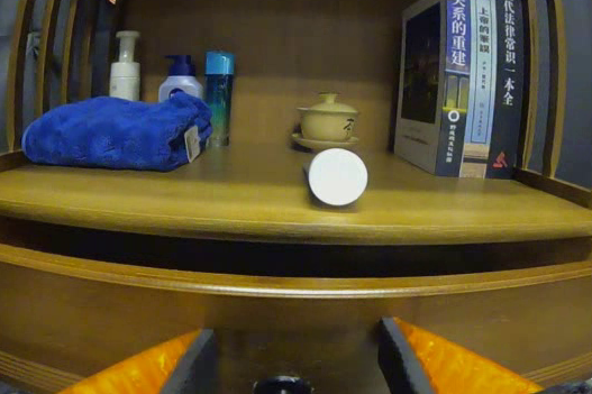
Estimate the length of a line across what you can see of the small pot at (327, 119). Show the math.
True span: about 7.5 cm
Edge pixels: (301, 116), (356, 116)
Span in pixels = 356 - 301 = 55 px
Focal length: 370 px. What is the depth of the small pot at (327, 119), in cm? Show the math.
Distance from the camera = focal length * true span / span in pixels = 370 * 7.5 / 55 = 50.5 cm
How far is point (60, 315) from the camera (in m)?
0.149
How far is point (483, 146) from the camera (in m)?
0.379
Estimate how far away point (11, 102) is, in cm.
31.7
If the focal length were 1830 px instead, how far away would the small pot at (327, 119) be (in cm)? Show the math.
Distance from the camera = focal length * true span / span in pixels = 1830 * 7.5 / 55 = 249.5 cm
